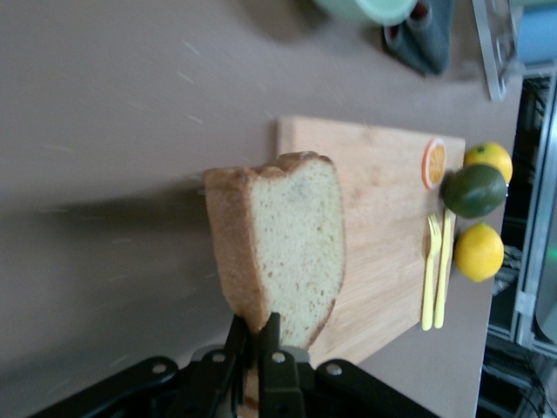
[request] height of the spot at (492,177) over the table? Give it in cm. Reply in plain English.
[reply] Its height is 6.9 cm.
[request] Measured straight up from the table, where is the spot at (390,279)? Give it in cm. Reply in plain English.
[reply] Its height is 1.5 cm.
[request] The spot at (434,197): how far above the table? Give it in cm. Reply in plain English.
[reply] Its height is 1.6 cm.
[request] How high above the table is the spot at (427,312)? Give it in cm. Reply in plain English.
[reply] It's 2.0 cm up.
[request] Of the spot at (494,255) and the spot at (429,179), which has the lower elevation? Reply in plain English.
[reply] It's the spot at (429,179).
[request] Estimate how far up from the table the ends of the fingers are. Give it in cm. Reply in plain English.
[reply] The tips are 7.3 cm up.
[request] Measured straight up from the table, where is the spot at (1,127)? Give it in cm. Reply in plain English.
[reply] Its height is 0.0 cm.
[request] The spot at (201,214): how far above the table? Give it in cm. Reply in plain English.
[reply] It's 0.0 cm up.
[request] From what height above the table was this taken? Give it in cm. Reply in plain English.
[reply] It's 19.1 cm up.
